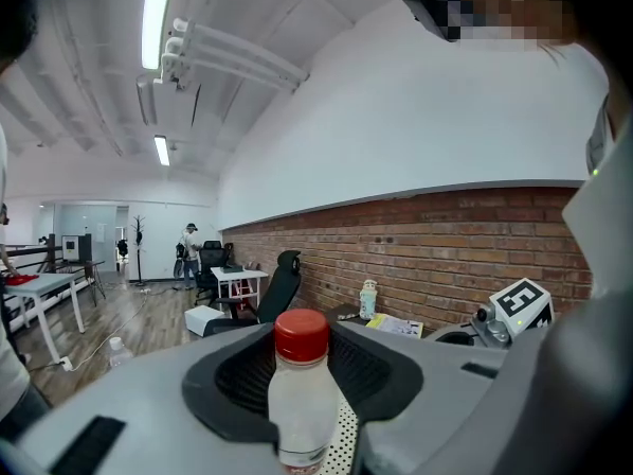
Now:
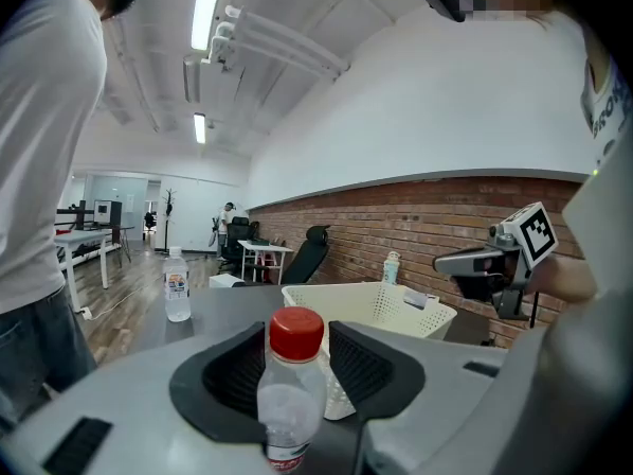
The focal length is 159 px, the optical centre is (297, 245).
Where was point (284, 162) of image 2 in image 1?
[250, 182]
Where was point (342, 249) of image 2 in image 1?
[316, 274]
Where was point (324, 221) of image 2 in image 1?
[295, 243]
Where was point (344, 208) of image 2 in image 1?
[314, 230]
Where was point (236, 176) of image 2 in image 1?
[206, 196]
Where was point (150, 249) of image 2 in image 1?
[125, 281]
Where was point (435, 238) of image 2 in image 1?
[413, 261]
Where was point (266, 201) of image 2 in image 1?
[237, 222]
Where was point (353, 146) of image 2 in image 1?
[316, 164]
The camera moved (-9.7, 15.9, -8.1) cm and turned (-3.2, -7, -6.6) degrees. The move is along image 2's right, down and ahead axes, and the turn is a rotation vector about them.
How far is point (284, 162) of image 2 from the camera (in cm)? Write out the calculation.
In image 1: (250, 182)
Lens distortion: small
Without the rotation = (250, 182) rotated by (3.2, 7, 6.6) degrees = (278, 169)
Parallax in y = 169 - 162 = 7 px, too small to triangulate
Estimated depth ≈ 229.0 cm
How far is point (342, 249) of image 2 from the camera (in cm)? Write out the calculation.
In image 1: (316, 274)
Lens distortion: small
Without the rotation = (316, 274) rotated by (3.2, 7, 6.6) degrees = (333, 269)
Parallax in y = 269 - 249 = 20 px
Pixels from centre = 269 - 245 = 24 px
Depth = (focal length * move down - pixels from centre * move ahead) / parallax = (159 * 15.9 - 24 * (-8.1)) / 20 = (2528.1 - (-194.4)) / 20 = 2722.5 / 20 = 136.1 cm
